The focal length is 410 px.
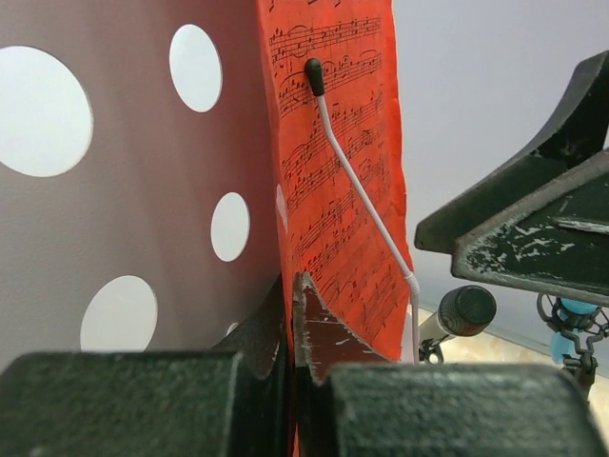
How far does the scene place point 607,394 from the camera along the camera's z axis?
0.681m

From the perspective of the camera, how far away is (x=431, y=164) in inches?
31.43

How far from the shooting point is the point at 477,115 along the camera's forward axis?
697 millimetres

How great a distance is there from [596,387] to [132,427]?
870 mm

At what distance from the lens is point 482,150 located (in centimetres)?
72.0

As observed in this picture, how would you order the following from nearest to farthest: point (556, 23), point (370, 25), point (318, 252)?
point (318, 252) < point (370, 25) < point (556, 23)

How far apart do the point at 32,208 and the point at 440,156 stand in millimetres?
786

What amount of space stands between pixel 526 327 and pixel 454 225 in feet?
2.447

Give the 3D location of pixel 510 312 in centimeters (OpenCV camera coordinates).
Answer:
(41.3, 16.9, 83.1)

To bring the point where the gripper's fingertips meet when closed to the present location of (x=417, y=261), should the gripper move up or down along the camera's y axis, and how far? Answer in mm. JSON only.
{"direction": "down", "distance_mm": 56}

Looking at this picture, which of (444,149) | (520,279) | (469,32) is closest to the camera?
(520,279)

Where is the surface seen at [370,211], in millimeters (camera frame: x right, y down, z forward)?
(29, -7, 182)

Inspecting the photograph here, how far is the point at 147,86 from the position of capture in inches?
3.41

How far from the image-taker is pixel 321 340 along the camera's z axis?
8.5 cm

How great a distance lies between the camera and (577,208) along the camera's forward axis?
13.3cm

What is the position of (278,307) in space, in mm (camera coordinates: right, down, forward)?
(-7, 21, 108)

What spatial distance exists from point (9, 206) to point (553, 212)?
0.146 m

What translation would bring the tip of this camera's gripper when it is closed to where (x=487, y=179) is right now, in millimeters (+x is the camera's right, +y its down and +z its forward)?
(88, -42, 42)

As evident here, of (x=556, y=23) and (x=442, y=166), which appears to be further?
(x=442, y=166)

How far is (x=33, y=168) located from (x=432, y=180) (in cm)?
81.1

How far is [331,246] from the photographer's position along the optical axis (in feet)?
0.585

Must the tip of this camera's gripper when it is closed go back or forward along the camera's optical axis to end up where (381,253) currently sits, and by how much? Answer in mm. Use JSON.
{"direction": "forward", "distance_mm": 74}

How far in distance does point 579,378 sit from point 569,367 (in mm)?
16

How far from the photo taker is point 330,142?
0.170m

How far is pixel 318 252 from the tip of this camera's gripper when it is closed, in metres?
0.024

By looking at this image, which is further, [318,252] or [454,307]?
[454,307]

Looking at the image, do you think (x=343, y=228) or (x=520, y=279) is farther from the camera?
(x=343, y=228)
